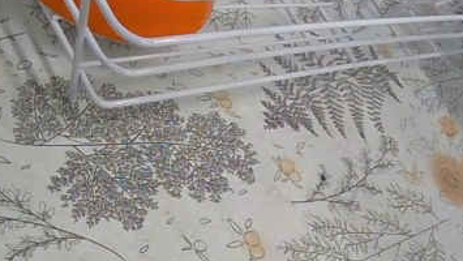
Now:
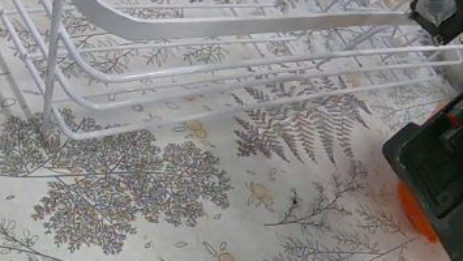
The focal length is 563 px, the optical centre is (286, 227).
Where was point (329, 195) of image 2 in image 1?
[358, 172]
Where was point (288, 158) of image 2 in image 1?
[317, 132]
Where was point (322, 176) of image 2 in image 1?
[352, 152]
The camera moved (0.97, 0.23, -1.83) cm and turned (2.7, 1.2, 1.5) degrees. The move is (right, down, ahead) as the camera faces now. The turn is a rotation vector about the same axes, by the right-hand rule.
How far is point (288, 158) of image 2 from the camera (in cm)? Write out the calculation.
In image 1: (317, 132)
Lens distortion: small
Corrected for the turn = (317, 132) rotated by (-2.7, -1.2, -1.5) degrees = (303, 159)
Disparity in x = 303 − 288 = 15 px
Pixels from centre = 303 − 286 = 17 px
Depth = (focal length × move right − pixels from centre × move ahead) / disparity = (563 × 0.97 − 17 × (-1.83)) / 15 = (546.11 − (-31.11)) / 15 = 577.22 / 15 = 38.5 cm
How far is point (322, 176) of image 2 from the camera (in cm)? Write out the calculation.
In image 1: (352, 152)
Lens distortion: small
Corrected for the turn = (352, 152) rotated by (-2.7, -1.2, -1.5) degrees = (338, 177)
Disparity in x = 338 − 322 = 16 px
Pixels from centre = 338 − 286 = 52 px
Depth = (focal length × move right − pixels from centre × move ahead) / disparity = (563 × 0.97 − 52 × (-1.83)) / 16 = (546.11 − (-95.16)) / 16 = 641.27 / 16 = 40.1 cm
